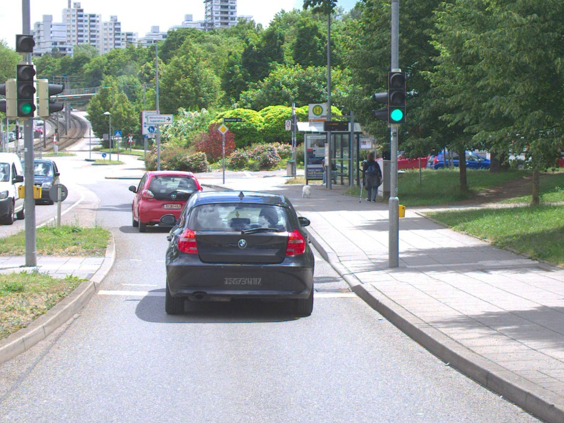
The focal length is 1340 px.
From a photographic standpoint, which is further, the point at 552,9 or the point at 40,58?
the point at 552,9

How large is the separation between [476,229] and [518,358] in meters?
17.6

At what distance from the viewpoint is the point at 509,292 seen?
1682 centimetres

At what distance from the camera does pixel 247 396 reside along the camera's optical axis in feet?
32.7

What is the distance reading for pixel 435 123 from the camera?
4084cm

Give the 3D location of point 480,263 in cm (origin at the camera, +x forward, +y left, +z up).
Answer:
(2189, -324, -84)

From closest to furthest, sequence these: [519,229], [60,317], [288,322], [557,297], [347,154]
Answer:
[60,317] → [288,322] → [557,297] → [519,229] → [347,154]

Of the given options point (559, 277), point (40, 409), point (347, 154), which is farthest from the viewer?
point (347, 154)

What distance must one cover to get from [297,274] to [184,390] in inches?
169

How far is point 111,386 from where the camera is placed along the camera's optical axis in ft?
34.5

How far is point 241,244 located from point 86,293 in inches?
113

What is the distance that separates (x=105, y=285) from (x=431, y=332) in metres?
5.93

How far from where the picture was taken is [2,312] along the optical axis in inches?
545

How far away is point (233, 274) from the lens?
14.3m

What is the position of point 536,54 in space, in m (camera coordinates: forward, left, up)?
(22.35, -4.25, 2.60)

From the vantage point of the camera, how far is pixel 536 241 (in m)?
24.6

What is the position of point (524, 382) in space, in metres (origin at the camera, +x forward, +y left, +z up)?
(9.90, -1.79, -1.26)

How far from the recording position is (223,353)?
1248 centimetres

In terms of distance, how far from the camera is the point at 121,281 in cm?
1968

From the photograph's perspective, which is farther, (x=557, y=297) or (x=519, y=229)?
(x=519, y=229)

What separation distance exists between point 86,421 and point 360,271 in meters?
12.8

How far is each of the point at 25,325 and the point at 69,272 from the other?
7.25 meters

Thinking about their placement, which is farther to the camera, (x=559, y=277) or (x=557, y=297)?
(x=559, y=277)
